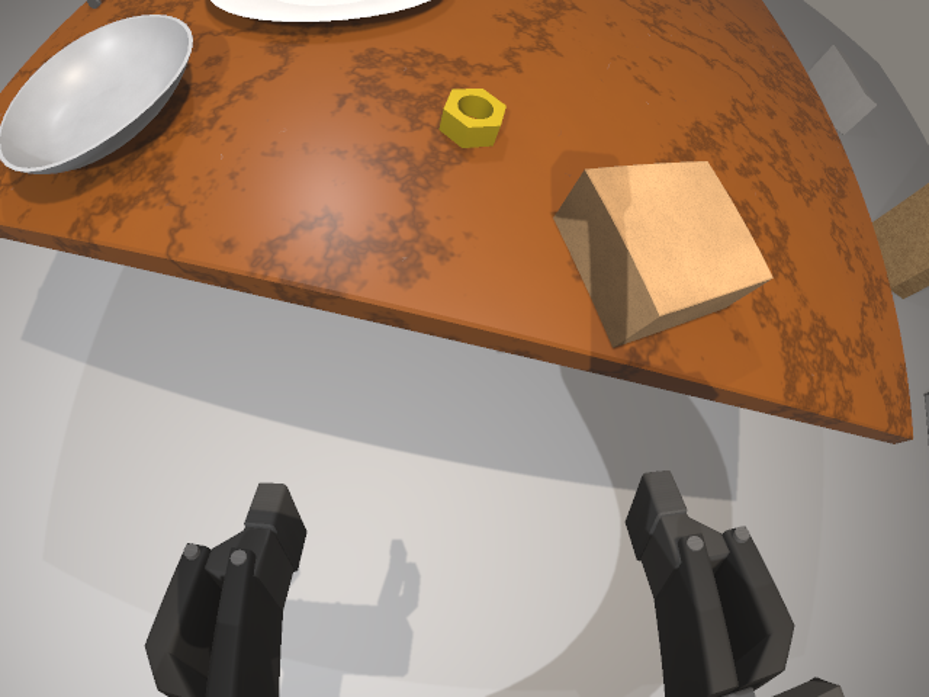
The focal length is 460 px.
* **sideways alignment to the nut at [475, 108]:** Right 13 millimetres.
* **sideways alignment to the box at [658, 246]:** Right 106 millimetres.
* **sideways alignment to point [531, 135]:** Right 54 millimetres.
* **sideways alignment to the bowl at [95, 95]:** Left 293 millimetres.
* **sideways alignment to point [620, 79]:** Right 150 millimetres.
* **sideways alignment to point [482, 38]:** Right 23 millimetres.
